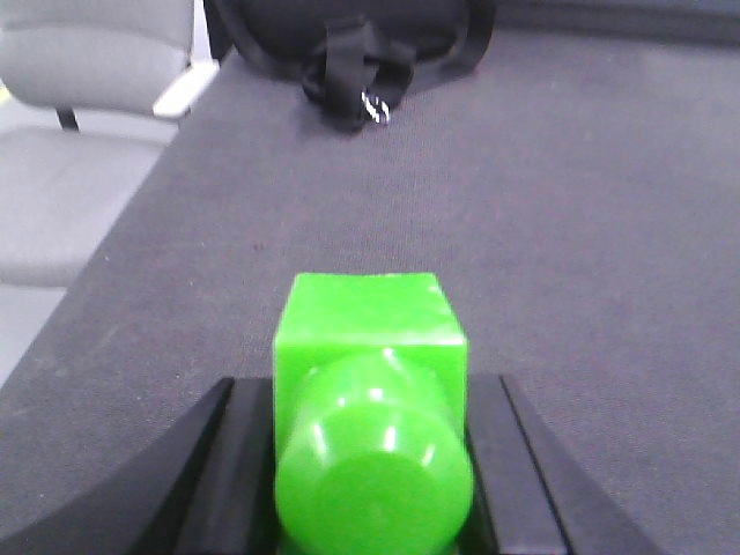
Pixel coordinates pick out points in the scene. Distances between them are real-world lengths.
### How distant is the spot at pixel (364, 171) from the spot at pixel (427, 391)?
457mm

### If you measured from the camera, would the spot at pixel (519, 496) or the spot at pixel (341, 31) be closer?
the spot at pixel (519, 496)

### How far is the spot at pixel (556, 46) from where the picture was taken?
726mm

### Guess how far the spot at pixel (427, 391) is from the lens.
84mm

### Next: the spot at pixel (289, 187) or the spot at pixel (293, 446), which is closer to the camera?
the spot at pixel (293, 446)

